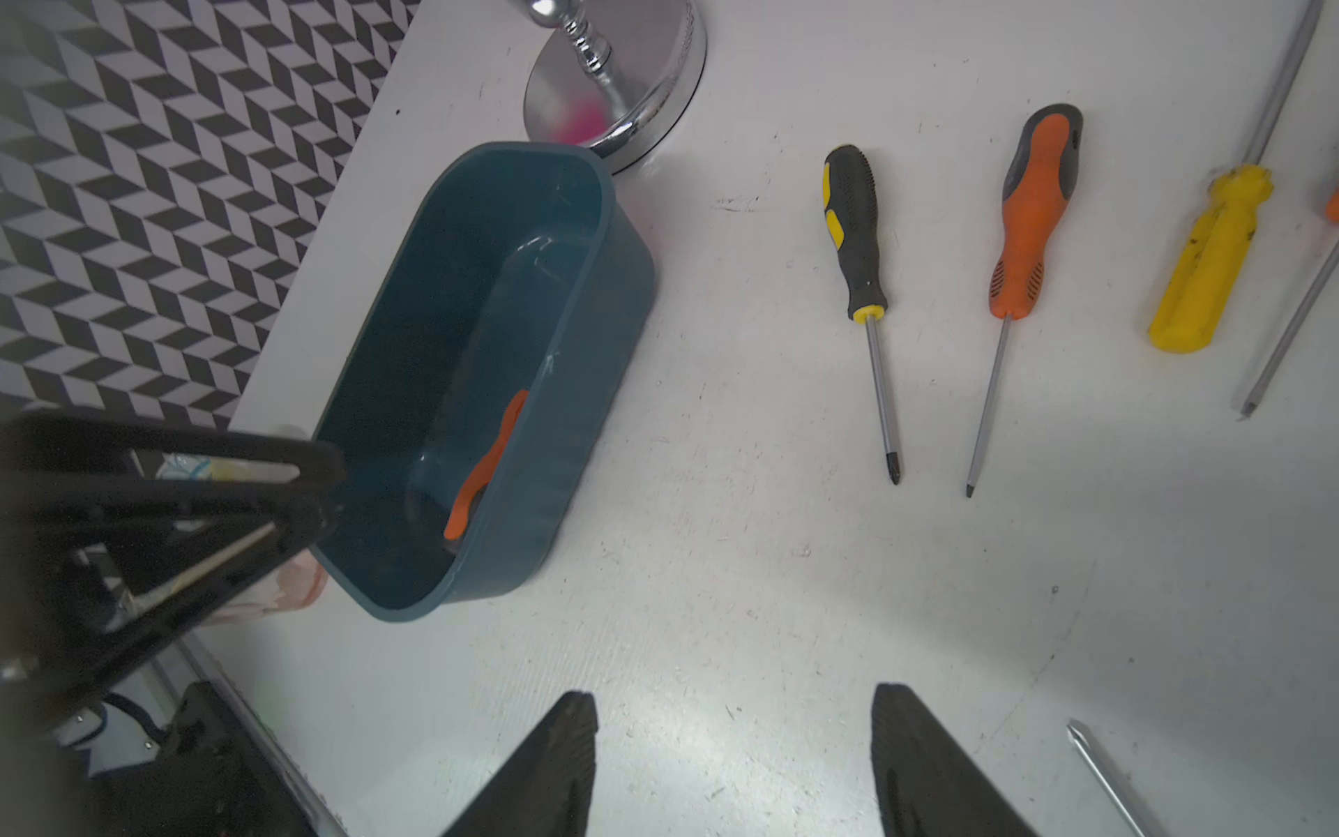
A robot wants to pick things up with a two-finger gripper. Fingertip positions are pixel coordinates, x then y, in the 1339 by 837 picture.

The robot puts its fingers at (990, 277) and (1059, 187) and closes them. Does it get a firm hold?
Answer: No

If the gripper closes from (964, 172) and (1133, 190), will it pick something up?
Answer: Yes

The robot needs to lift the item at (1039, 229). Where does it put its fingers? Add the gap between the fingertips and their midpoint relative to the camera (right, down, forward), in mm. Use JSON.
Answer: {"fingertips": [[966, 226], [1089, 239]], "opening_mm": 46, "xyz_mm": [139, -83, 202]}

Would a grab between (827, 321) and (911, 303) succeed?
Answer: Yes

